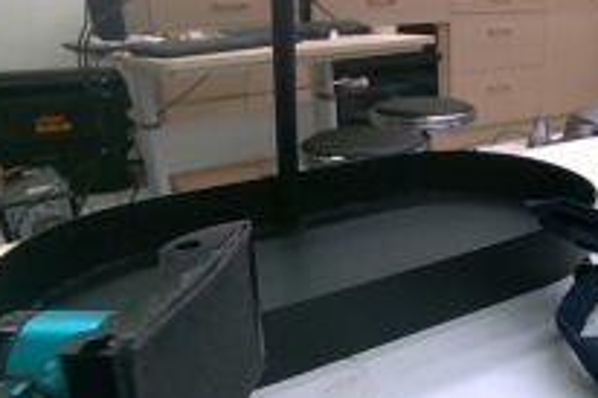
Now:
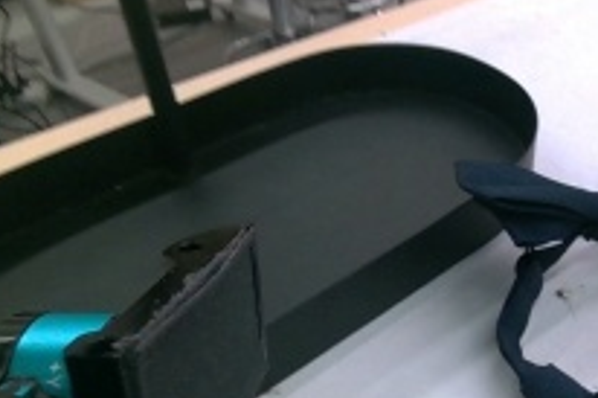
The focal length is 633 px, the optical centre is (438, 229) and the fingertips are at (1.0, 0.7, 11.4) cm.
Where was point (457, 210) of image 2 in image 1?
[520, 238]
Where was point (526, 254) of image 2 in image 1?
[584, 264]
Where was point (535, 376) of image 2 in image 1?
[589, 347]
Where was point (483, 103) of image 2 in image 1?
[549, 194]
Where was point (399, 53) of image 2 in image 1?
[481, 161]
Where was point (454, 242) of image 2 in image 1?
[521, 278]
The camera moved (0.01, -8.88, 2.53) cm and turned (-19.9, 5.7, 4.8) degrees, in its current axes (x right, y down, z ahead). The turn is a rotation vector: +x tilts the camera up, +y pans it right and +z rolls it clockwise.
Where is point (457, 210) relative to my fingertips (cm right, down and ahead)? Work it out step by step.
Match in image 1: (520, 238)
Lens distortion: small
Without the rotation = (520, 238) rotated by (19.9, -5.7, -4.8) degrees = (450, 6)
Parallax in y = 6 - 210 = -204 px
Pixels from centre = 6 - 229 = -223 px
Depth = (focal length * move down - pixels from centre * move ahead) / parallax = (633 * (-8.88) - (-223) * 2.53) / (-204) = (-5621.04 - (-564.19)) / (-204) = -5056.85 / (-204) = 24.8 cm
Right of the camera = (x - centre x) * depth / focal length = (457 - 438) * 24.8 / 633 = 0.7 cm
Down from the camera = (y - centre y) * depth / focal length = (210 - 229) * 24.8 / 633 = -0.7 cm
Offset = (right, down, depth) - fingertips = (0.7, -0.7, 24.8) - (1.0, 0.7, 11.4) = (-0.3, -1.4, 13.4) cm
If I closed now, would that point be between the fingertips? no
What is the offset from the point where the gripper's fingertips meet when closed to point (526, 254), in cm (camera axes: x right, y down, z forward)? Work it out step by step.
Match in image 1: (584, 264)
Lens distortion: small
Without the rotation = (584, 264) rotated by (19.9, -5.7, -4.8) degrees = (516, 30)
Parallax in y = 30 - 254 = -224 px
Pixels from centre = 30 - 229 = -199 px
Depth = (focal length * move down - pixels from centre * move ahead) / parallax = (633 * (-8.88) - (-199) * 2.53) / (-224) = (-5621.04 - (-503.47)) / (-224) = -5117.57 / (-224) = 22.8 cm
Right of the camera = (x - centre x) * depth / focal length = (526 - 438) * 22.8 / 633 = 3.2 cm
Down from the camera = (y - centre y) * depth / focal length = (254 - 229) * 22.8 / 633 = 0.9 cm
Offset = (right, down, depth) - fingertips = (3.2, 0.9, 22.8) - (1.0, 0.7, 11.4) = (2.2, 0.2, 11.4) cm
If I closed now, would that point be between the fingertips? no
